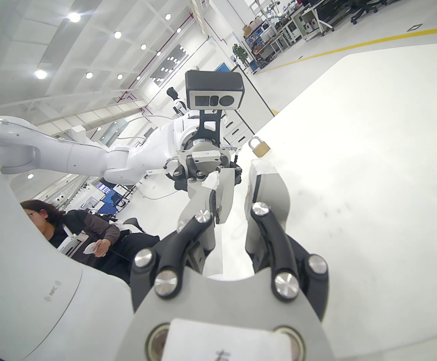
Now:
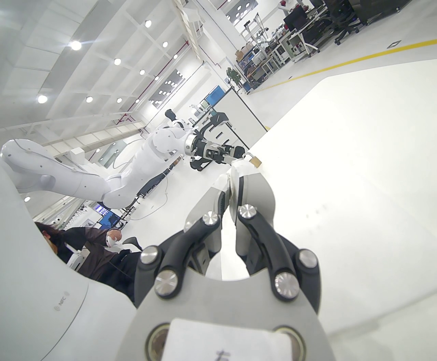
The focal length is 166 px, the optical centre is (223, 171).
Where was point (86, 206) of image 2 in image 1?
[89, 184]
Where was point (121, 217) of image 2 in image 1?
[124, 196]
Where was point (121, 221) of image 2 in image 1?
[123, 200]
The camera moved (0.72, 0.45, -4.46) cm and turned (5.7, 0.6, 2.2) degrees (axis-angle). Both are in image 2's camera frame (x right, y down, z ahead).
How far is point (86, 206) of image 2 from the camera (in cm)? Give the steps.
Same point in image 1: (89, 184)
Lens distortion: too large to triangulate
Depth ≈ 589.6 cm
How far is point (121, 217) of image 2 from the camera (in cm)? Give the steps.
Same point in image 1: (124, 196)
Lens distortion: too large to triangulate
Depth ≈ 557.0 cm
